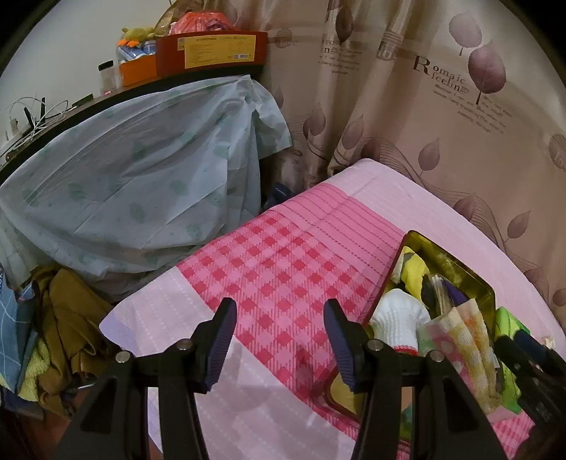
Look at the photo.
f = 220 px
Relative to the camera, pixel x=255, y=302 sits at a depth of 8.7 inches.
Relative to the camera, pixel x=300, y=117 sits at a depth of 23.6 inches.
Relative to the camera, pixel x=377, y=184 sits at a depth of 16.1 inches.
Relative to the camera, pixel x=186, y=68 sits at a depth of 15.6 inches.
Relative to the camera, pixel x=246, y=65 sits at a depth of 20.1 inches.
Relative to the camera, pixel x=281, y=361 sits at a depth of 7.2 inches.
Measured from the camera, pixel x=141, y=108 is 14.8 inches away.
